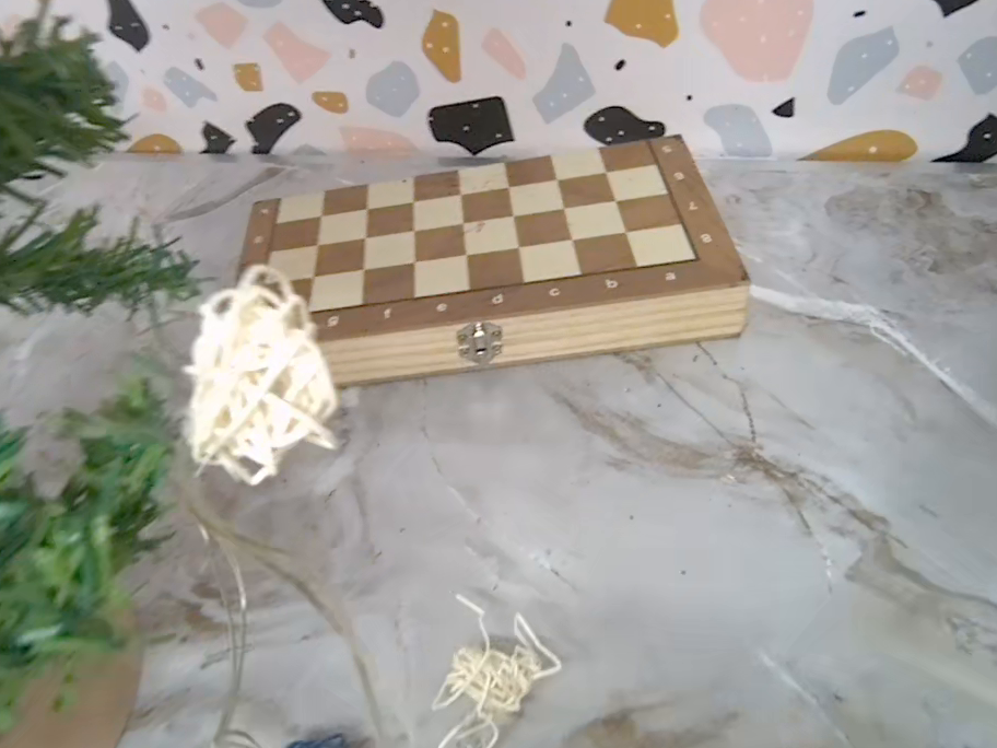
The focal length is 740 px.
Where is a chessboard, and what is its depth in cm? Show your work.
Location: (572, 254)
Edges: (298, 294), (726, 232)
Span in the image = √((726 − 298)² + (294 − 232)²) = 432 px
Actual span ≈ 20.3 cm
Distance from the camera = focal length × actual span / span in the image = 740 × 20.3 / 432 = 34.8 cm
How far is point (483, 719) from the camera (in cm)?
24.6
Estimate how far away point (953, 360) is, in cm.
31.1
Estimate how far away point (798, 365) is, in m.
0.322
